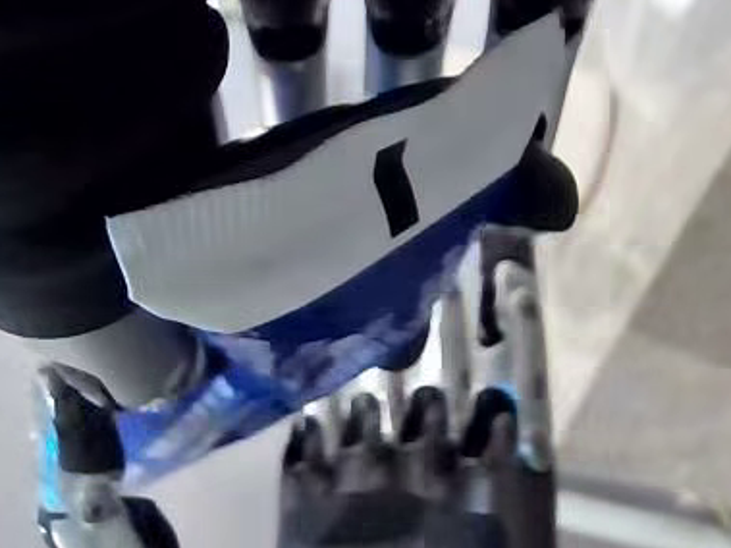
Which of the surface at (330, 413) and the surface at (313, 54) is at the front, depth-wise?
surface at (313, 54)
what's the real distance the surface at (126, 346) to the surface at (330, 413)
[millimetres] Digits only.
68
Give me the depth of the surface at (126, 346). [millimetres] Digits only.
92
distance the surface at (313, 54) and the surface at (496, 413)
[millimetres] Digits only.
83
Along the viewing direction, how far away is the surface at (263, 33)? [millimetres] Digits only.
113
